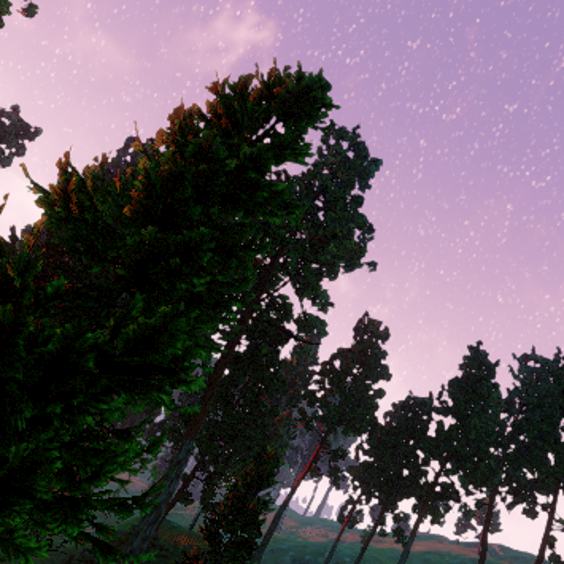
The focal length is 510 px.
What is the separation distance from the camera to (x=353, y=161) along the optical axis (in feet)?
194

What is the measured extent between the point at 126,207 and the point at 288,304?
4235 centimetres

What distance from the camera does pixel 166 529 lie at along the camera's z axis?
192 feet

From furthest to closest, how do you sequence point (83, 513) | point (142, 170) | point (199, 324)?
point (199, 324), point (142, 170), point (83, 513)

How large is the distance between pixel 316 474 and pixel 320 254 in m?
26.1

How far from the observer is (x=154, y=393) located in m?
11.0

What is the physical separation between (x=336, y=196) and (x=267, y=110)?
43118 mm

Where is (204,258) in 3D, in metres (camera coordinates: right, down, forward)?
(-1.62, -0.60, 11.86)

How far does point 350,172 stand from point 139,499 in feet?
166

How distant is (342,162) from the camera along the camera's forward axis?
5986 cm

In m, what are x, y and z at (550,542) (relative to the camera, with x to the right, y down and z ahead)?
(30.58, 29.23, 56.31)

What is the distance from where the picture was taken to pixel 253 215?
14609mm

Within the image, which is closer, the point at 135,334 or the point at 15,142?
the point at 135,334

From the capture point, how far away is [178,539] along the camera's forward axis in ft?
188

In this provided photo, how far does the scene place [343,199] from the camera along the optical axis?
5758 centimetres

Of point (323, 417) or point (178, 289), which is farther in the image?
point (323, 417)

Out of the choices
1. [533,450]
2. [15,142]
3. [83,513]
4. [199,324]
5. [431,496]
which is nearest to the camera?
[83,513]

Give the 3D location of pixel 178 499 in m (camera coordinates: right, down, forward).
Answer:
(-9.24, 20.70, 54.67)

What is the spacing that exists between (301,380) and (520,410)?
3110 cm

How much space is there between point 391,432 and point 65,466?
55461 millimetres

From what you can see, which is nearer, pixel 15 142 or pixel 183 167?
pixel 183 167

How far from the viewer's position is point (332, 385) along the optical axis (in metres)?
61.7

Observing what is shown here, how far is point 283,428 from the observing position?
75500 millimetres
